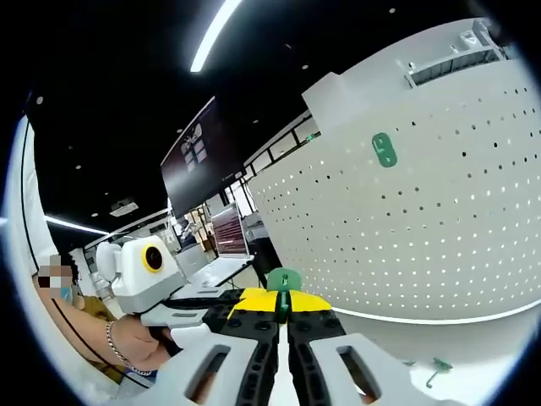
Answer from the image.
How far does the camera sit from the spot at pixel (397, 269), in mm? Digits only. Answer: 228
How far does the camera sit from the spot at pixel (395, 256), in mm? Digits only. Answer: 227
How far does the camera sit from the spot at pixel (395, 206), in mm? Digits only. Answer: 208
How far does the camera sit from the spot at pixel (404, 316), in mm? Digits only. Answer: 232
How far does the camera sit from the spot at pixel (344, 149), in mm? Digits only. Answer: 237
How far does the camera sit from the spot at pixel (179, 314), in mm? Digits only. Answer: 106
